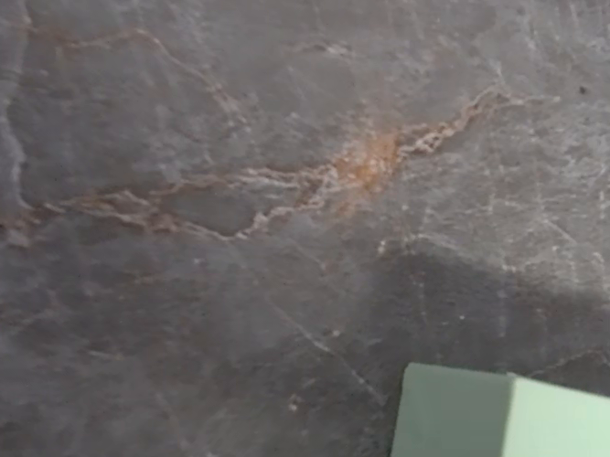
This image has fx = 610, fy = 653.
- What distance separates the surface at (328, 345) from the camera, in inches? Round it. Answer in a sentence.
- The distance between the lens and the surface at (328, 345) is 5 in.
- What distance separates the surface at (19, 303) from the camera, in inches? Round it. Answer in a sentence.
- The distance between the lens and the surface at (19, 303) is 4 in.
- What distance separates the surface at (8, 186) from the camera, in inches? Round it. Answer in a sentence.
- The distance between the lens and the surface at (8, 186) is 4 in.
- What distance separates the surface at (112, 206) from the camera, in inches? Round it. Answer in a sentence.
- The distance between the lens and the surface at (112, 206) is 4 in.
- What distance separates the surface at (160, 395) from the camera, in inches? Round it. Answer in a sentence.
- The distance between the lens and the surface at (160, 395) is 4 in.
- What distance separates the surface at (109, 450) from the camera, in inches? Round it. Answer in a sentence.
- The distance between the lens and the surface at (109, 450) is 4 in.
